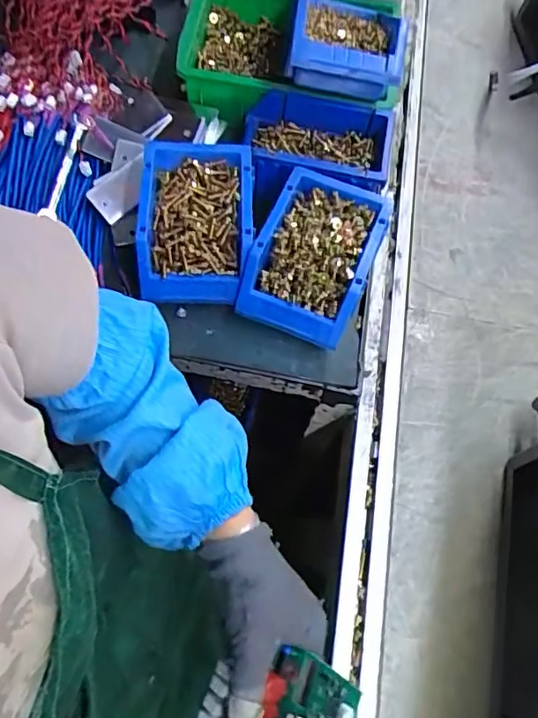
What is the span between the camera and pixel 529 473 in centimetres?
49.3

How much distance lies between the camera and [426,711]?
43.9 cm

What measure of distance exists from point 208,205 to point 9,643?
39.4 centimetres

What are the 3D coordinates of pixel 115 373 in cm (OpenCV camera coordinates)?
(-11.0, 1.0, 39.4)

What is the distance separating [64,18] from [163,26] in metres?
0.133

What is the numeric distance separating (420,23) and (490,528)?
0.683m

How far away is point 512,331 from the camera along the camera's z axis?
586 millimetres

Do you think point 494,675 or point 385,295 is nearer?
point 494,675

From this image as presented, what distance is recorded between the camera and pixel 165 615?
517 mm

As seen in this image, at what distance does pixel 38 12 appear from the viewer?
0.622 metres

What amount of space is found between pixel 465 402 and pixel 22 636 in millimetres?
434

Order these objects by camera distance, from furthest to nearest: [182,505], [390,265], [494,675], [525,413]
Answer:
[390,265] > [525,413] > [494,675] > [182,505]

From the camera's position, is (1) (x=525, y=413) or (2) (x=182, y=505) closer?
(2) (x=182, y=505)

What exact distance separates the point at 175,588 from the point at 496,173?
59.1cm

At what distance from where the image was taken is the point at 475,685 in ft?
1.481

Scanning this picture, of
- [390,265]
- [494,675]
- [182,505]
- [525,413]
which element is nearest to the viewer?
[182,505]

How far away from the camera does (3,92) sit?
602 mm

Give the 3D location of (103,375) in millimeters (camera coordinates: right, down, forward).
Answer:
(-117, 12, 389)

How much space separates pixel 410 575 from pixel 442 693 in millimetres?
91

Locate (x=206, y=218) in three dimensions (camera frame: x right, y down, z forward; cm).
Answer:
(-5.9, -13.4, 52.3)

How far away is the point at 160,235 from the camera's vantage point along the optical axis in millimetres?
519

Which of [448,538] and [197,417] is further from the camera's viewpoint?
[448,538]

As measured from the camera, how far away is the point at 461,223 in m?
0.643
